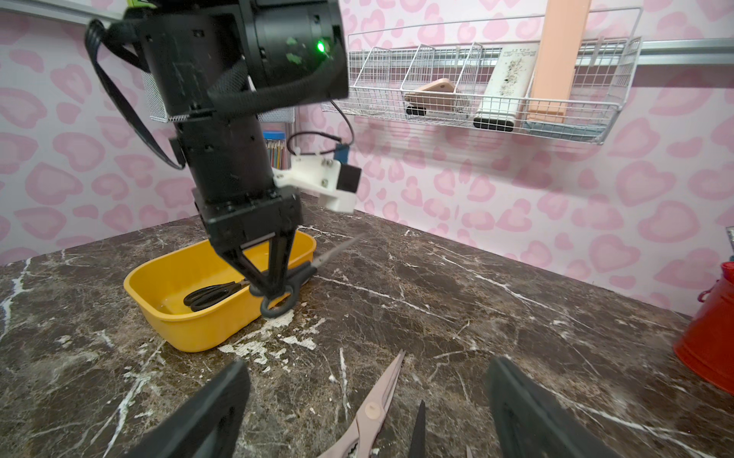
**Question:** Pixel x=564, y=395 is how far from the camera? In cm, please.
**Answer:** 29.6 cm

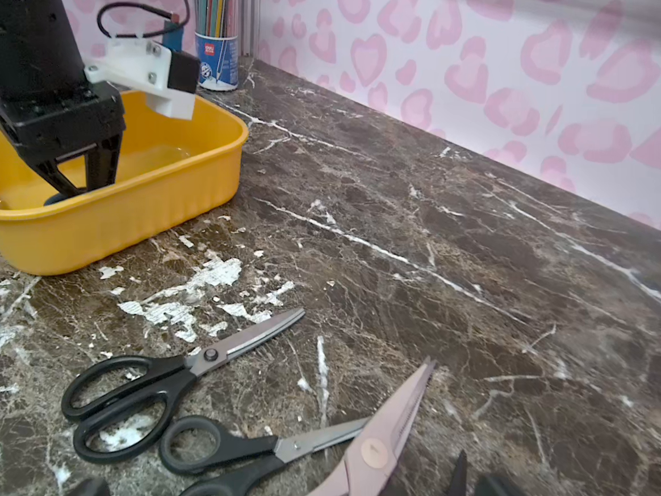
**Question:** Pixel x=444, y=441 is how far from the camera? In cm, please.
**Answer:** 23.8 cm

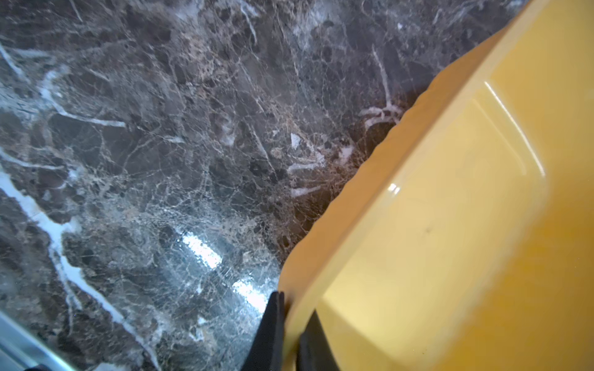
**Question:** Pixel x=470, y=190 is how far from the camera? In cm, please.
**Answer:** 15.2 cm

